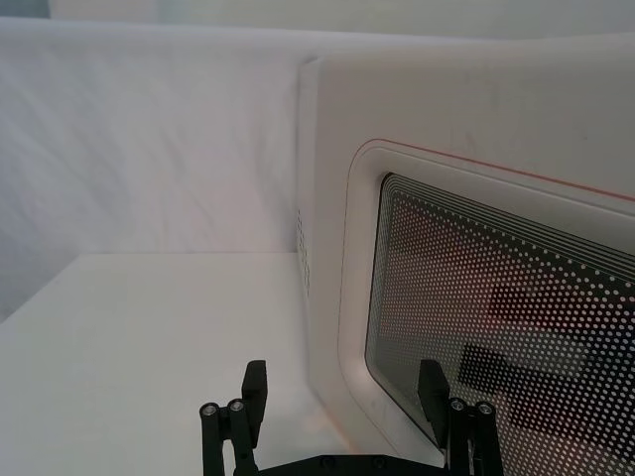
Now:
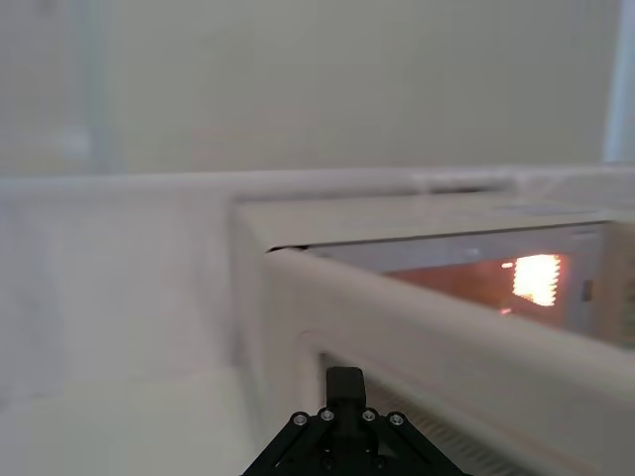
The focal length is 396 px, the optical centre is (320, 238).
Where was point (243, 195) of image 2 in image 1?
[313, 58]
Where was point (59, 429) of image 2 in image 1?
[119, 279]
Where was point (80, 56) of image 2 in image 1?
out of view
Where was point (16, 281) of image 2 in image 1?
[82, 132]
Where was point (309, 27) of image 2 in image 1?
out of view
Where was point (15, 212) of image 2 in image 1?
[78, 56]
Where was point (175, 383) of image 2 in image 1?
[229, 257]
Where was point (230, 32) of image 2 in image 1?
out of view
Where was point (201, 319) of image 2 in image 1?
[260, 196]
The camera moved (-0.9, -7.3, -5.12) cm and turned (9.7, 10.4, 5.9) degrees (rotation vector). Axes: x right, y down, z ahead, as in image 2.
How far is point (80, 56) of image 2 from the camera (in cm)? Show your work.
In image 1: out of view, so can't triangulate
Depth by eye ≈ 49.7 cm
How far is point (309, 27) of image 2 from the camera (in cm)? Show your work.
In image 1: out of view, so can't triangulate
Depth by eye ≈ 58.4 cm
